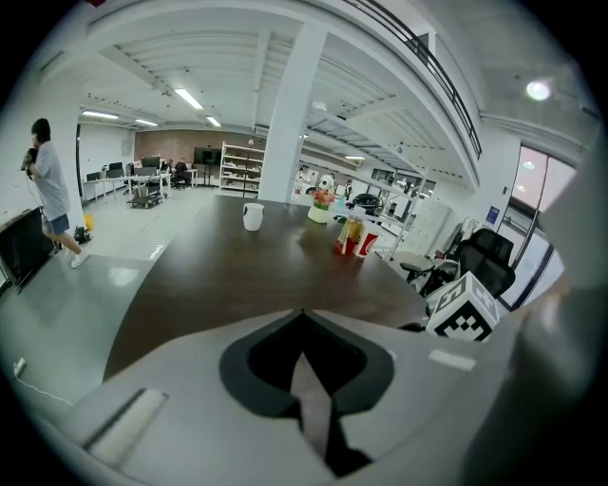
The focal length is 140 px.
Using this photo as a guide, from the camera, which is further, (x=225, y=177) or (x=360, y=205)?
(x=225, y=177)

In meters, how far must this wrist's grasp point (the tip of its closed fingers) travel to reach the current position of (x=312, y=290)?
0.235

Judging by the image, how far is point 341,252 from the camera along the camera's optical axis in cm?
52.6

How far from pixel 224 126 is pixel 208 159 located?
1321 mm

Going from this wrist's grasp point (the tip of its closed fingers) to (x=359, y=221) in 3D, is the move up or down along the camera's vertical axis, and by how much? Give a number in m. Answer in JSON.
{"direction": "up", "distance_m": 0.128}

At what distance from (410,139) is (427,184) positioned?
105.90 inches

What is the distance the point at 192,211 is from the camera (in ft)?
8.615

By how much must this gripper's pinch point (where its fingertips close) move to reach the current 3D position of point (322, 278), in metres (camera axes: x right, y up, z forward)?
(0.050, -0.045, 0.276)

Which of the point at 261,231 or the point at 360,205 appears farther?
the point at 360,205

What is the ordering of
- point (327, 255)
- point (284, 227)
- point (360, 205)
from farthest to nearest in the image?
1. point (360, 205)
2. point (284, 227)
3. point (327, 255)

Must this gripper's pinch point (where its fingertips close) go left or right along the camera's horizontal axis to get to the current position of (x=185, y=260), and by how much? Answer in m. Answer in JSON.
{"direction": "left", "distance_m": 0.301}

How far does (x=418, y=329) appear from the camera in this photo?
0.173m

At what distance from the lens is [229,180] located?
15.641ft

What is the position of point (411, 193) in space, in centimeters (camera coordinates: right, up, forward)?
(419.7, 190.3, 450.3)

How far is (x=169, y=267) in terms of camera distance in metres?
0.268

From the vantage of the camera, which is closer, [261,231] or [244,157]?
[261,231]

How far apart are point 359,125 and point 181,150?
5.821 meters

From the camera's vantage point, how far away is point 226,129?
12.635ft

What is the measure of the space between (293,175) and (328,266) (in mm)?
898

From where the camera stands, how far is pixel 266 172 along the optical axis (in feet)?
3.260

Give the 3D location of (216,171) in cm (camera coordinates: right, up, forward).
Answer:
(-319.4, 269.7, 458.7)

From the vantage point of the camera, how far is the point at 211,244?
0.391 meters

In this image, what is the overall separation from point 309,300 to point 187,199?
4.353 metres

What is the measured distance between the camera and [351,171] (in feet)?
4.137

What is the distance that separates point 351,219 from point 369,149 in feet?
5.614

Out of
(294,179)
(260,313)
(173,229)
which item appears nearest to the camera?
(260,313)

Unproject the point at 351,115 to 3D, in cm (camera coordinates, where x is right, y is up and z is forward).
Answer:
(94.6, 244.2, 211.4)
